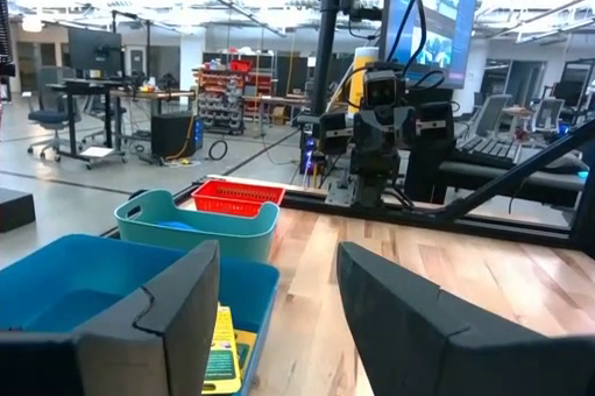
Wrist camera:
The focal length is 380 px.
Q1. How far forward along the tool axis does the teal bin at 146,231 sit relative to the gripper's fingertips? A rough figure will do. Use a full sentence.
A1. The along-axis distance from the fingertips to the teal bin at 146,231 works out to 29 centimetres.

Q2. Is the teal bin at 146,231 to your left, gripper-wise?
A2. yes

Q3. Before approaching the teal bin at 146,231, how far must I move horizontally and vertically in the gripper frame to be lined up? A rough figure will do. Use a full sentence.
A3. Aligning the claw with the teal bin at 146,231 in the gripper's frame takes 12 centimetres left and 14 centimetres down.

